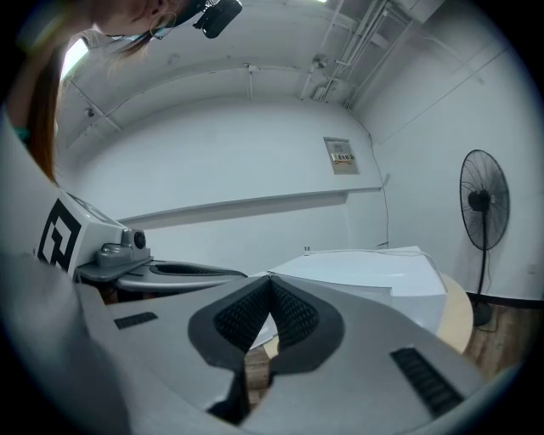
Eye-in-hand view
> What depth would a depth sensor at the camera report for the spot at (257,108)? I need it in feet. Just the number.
4.7
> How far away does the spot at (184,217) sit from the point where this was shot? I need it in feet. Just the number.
4.1
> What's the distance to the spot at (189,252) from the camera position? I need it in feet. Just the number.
4.0
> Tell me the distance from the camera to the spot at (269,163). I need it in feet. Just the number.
4.4
